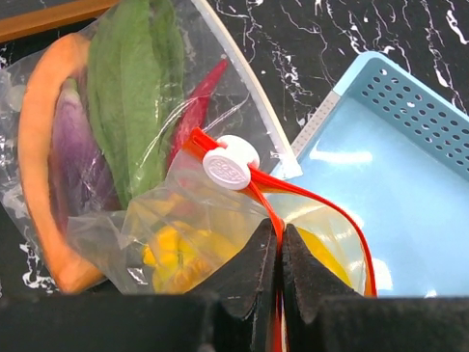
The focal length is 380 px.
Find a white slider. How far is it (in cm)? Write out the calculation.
Pixel: (225, 164)
Opposite edges: (218, 185), (243, 139)
Size in the image = √((243 − 218)² + (185 − 139)²) = 52 px
True size ≈ 1.7 cm
Distance from the camera = focal length × true size / size in the image = 380 × 1.7 / 52 = 12.4 cm
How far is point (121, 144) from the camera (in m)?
0.343
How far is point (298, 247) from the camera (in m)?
0.113
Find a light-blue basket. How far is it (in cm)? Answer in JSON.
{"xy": [458, 215], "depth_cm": 43.4}
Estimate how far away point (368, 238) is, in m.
0.411
